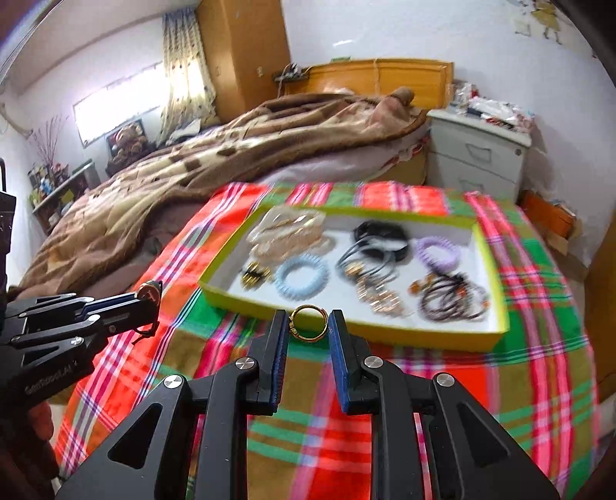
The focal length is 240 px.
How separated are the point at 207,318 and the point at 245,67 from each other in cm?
208.6

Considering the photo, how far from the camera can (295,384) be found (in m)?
0.164

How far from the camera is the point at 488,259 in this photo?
18.4cm

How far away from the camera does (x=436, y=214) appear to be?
0.291 metres

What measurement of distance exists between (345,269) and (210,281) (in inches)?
5.50

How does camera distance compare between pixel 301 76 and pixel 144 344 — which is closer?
pixel 144 344

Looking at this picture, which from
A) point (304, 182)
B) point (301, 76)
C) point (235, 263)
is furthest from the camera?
point (301, 76)

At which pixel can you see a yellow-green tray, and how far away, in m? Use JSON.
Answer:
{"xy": [410, 336], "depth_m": 0.158}

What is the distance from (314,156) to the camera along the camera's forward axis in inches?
23.16

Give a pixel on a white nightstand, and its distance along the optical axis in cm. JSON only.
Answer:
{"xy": [477, 157], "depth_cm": 62.1}

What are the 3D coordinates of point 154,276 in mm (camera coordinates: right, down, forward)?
(-209, 25, 279)

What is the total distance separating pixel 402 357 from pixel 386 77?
147.2 centimetres

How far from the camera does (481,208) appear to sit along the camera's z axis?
295mm

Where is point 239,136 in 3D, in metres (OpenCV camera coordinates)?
(-0.314, -0.571, 0.979)

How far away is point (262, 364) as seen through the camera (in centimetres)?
8.1

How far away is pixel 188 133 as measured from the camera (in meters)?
1.890

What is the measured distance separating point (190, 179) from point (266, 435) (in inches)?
26.03

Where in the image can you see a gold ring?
(308, 323)

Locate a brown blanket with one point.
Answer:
(231, 154)

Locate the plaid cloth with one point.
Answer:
(519, 384)

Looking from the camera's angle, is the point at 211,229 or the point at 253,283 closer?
the point at 253,283

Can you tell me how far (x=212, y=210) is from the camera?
39.8cm

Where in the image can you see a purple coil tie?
(437, 248)
